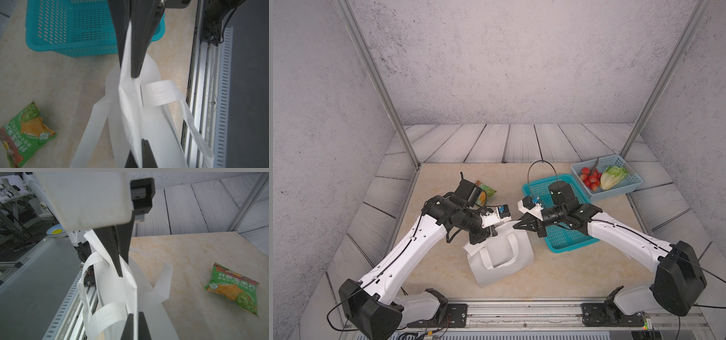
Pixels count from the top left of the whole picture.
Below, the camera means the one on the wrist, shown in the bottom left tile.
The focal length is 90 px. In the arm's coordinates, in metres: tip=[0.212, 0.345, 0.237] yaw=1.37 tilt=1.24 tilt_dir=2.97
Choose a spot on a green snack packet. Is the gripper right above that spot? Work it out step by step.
Green snack packet: at (232, 288)
Going straight down, the gripper lands at: (133, 315)
Error right in the picture ≈ 0.287 m
Error up in the picture ≈ 0.119 m
Picture right, in the arm's axes = (cos(yaw), sin(yaw)) = (cos(1.37), sin(1.37)) = (0.199, 0.980)
Picture up, in the arm's axes = (-sin(yaw), cos(yaw)) = (-0.980, 0.199)
Move = error right × picture right + error up × picture up = 0.287 × (0.199, 0.980) + 0.119 × (-0.980, 0.199) = (-0.060, 0.305) m
Target = tip + move = (0.212, 0.345) + (-0.060, 0.305) = (0.152, 0.650) m
Length of the move = √((-0.060)² + 0.305²) = 0.311 m
Lined up (within 0.02 m)? 0.311 ≥ 0.02, so no
